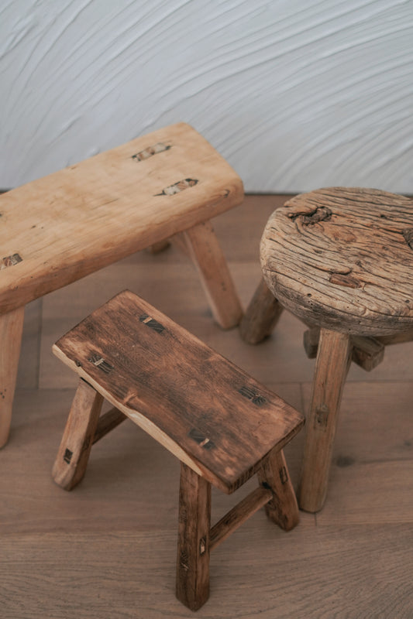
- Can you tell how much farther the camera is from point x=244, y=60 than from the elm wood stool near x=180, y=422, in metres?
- About 0.54 m.
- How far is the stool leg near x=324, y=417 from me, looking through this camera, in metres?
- About 1.50 m.
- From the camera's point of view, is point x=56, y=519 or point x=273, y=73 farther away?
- Point x=273, y=73.
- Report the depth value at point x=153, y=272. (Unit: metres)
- About 1.94 m.
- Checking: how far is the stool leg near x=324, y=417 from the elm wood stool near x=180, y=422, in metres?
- About 0.25 m.
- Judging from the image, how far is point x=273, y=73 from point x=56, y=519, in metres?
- About 0.87 m.
